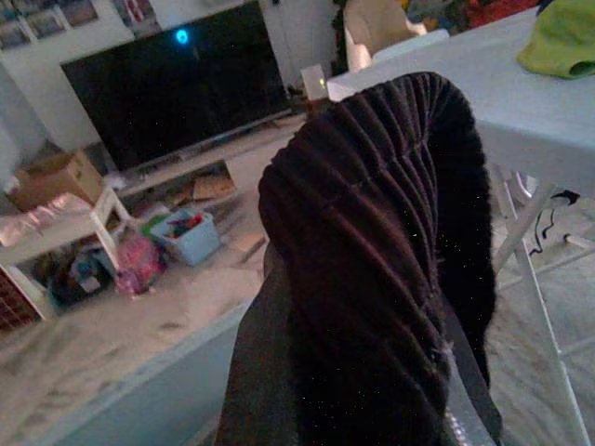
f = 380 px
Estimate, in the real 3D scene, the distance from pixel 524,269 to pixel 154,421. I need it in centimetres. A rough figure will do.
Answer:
Estimated: 73 centimetres.
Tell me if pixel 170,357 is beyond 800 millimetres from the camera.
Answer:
Nope.
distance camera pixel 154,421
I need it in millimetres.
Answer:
About 332 millimetres from the camera.
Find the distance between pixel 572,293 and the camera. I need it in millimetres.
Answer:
Approximately 1044 millimetres.
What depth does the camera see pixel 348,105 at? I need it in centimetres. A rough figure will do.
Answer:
Roughly 7 centimetres.
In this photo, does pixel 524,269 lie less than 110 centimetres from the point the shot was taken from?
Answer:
Yep.
